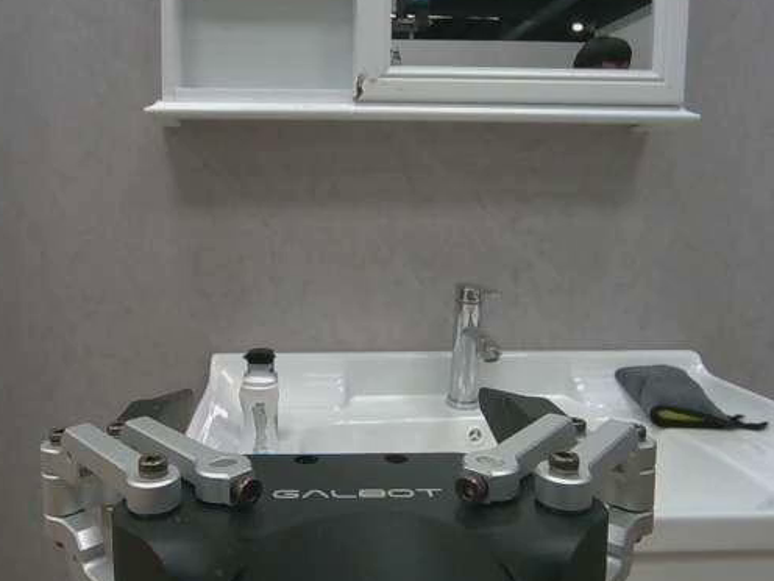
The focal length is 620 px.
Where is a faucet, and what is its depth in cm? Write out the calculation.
Pixel: (467, 349)
Opposite edges: (470, 408), (481, 286)
Apparent span = √((481 − 470)² + (408 − 286)²) = 122 px
True span ≈ 19.1 cm
Depth = focal length × true span / apparent span = 620 × 19.1 / 122 = 97.1 cm
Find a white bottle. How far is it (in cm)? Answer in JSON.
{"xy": [259, 388], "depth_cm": 65.9}
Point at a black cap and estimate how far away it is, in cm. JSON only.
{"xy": [259, 356], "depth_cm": 66.7}
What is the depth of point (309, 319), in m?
1.002
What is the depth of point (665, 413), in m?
0.857
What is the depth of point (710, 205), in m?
1.011
